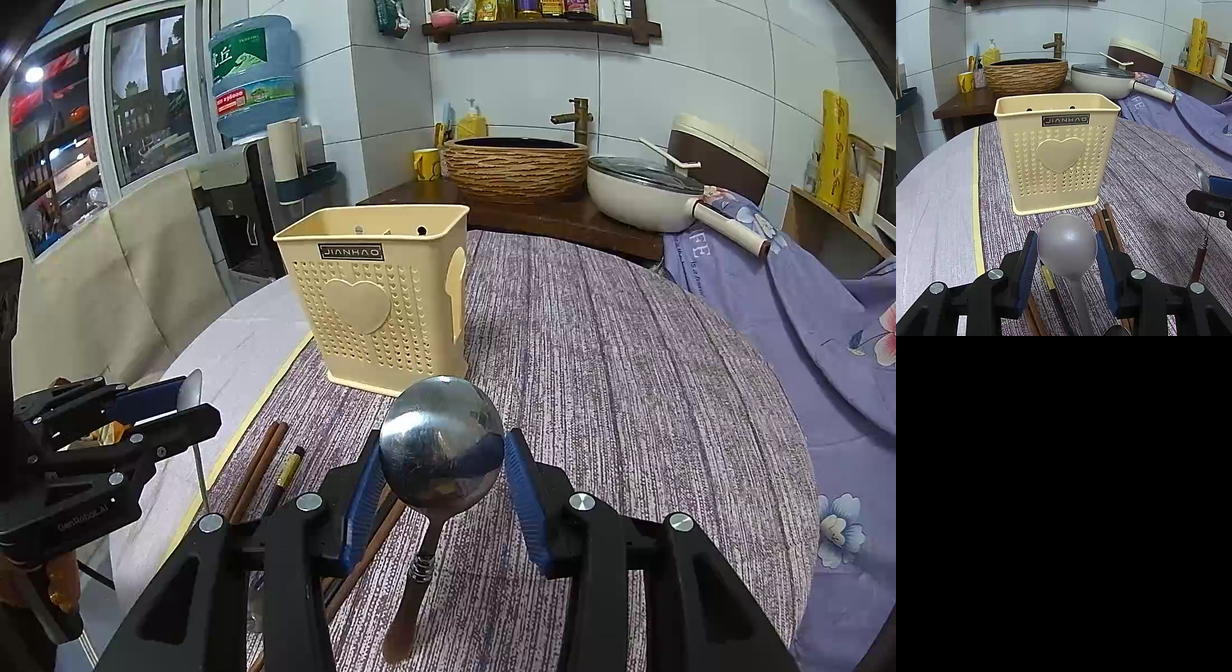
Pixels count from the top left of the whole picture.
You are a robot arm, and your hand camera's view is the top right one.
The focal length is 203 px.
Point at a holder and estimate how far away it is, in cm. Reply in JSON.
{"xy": [1054, 151], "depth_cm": 23.4}
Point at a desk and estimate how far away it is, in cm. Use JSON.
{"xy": [1148, 176], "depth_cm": 38.2}
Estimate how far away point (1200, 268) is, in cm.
15.0
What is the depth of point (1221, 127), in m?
0.626
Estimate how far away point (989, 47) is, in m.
0.881
